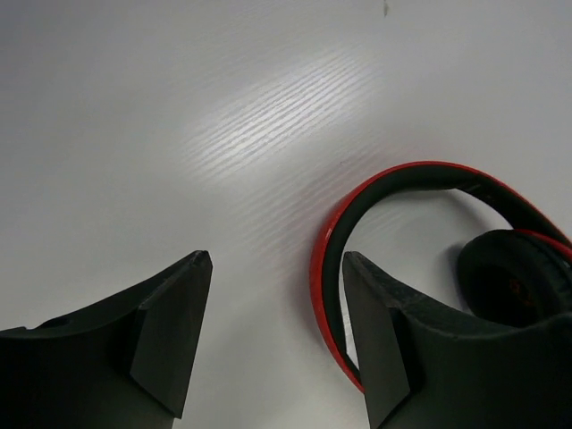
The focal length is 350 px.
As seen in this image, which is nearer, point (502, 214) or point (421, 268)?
point (502, 214)

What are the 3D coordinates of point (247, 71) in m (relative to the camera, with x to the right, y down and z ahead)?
(-0.029, -0.102, 0.240)

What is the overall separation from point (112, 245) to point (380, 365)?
0.193 metres

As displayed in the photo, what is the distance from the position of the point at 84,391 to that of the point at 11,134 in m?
0.218

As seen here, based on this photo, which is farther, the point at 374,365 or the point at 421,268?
the point at 421,268

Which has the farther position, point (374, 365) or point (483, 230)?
point (483, 230)

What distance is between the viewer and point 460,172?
0.761 feet

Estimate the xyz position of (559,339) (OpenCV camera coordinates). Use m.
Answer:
(0.027, 0.012, 0.035)

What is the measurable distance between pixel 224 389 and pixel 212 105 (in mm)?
193

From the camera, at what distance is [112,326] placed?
0.233 ft

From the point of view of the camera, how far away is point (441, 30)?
0.883 feet

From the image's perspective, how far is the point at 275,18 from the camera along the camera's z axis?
0.799ft

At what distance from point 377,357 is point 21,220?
22.7cm

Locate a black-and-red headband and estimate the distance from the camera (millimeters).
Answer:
(327, 268), 219 millimeters

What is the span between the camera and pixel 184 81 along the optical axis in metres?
0.232

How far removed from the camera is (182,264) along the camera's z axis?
123 millimetres

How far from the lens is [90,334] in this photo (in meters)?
0.063

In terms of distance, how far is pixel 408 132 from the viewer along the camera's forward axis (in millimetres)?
264
